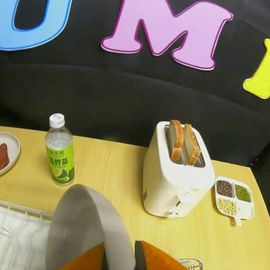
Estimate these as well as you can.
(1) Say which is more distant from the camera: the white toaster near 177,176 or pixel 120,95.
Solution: Pixel 120,95
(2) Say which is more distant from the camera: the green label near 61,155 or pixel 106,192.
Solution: Pixel 106,192
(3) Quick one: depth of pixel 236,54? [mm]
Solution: 510 millimetres
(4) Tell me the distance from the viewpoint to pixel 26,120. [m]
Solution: 0.611 metres
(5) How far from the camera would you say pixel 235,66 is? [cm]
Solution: 54.0 centimetres
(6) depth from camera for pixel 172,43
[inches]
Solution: 19.2 inches
